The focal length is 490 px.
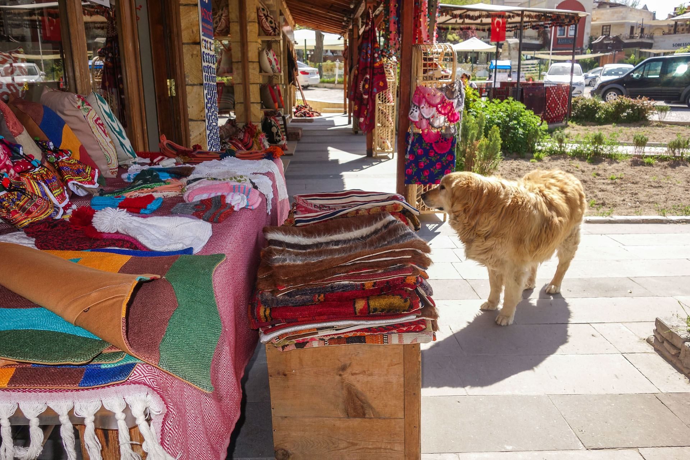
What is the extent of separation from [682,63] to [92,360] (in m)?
22.3

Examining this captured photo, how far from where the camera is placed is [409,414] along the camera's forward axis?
1.98 m

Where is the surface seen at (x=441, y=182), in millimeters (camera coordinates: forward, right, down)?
(3445, 678, -333)

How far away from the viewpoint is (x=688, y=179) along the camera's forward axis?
7.68 meters

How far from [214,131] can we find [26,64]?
309 cm

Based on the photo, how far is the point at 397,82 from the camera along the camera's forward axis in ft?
40.6

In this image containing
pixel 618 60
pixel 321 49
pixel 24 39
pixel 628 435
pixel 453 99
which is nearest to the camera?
pixel 628 435

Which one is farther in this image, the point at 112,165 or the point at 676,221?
the point at 676,221

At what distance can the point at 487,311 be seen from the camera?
376cm

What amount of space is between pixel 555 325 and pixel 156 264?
2.98 m

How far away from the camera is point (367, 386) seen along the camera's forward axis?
6.42ft

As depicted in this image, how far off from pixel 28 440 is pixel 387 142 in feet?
28.9

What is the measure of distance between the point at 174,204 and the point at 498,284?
241cm

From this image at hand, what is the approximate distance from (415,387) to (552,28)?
4969 cm

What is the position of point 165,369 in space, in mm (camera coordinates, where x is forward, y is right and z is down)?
(1200, -440, 343)

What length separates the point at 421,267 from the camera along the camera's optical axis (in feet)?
6.13

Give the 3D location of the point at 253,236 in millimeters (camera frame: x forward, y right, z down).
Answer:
(2369, -445, 30)

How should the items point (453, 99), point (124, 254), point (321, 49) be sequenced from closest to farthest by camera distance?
point (124, 254), point (453, 99), point (321, 49)

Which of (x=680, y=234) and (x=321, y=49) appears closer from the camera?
(x=680, y=234)

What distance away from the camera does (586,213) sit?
19.9ft

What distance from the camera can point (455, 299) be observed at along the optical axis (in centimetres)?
395

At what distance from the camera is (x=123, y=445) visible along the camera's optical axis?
1.24m

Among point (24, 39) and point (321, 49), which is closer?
point (24, 39)
